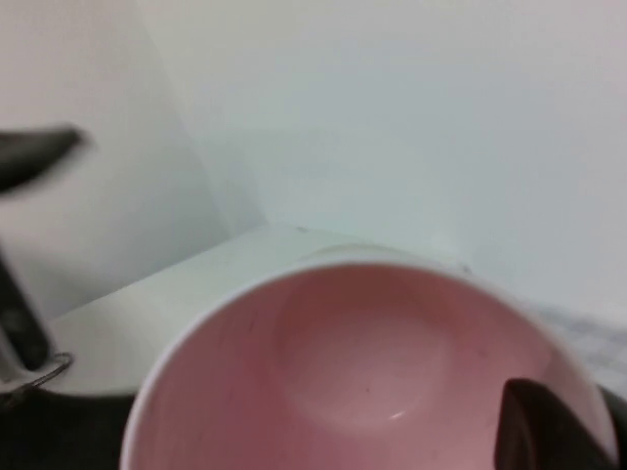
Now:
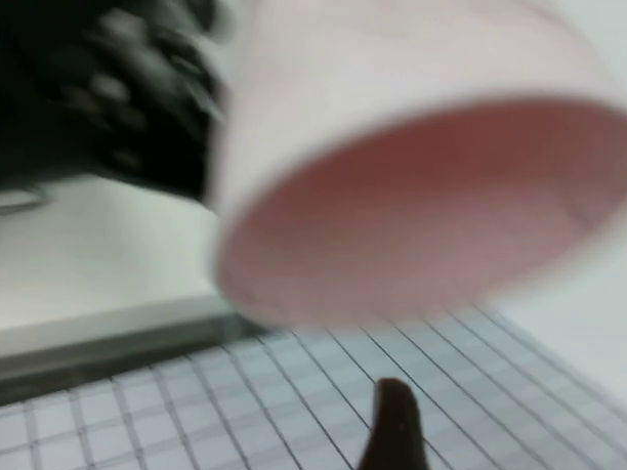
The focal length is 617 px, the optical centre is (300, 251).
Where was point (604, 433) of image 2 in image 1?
out of view
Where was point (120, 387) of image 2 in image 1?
out of view
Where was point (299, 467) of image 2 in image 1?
out of view
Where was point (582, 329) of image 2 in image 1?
[623, 283]
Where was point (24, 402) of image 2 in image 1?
out of view
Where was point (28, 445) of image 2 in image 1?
out of view
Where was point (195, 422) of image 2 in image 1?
out of view
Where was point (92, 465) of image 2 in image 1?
out of view
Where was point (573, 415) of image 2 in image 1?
out of view
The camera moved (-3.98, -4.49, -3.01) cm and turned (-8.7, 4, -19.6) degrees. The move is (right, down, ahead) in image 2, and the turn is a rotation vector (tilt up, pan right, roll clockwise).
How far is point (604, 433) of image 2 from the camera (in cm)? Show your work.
Match in image 1: out of view, so can't triangulate
Depth by eye ≈ 57.3 cm
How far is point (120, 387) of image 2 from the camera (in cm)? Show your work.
Match in image 1: out of view, so can't triangulate
Depth by eye ≈ 59.9 cm
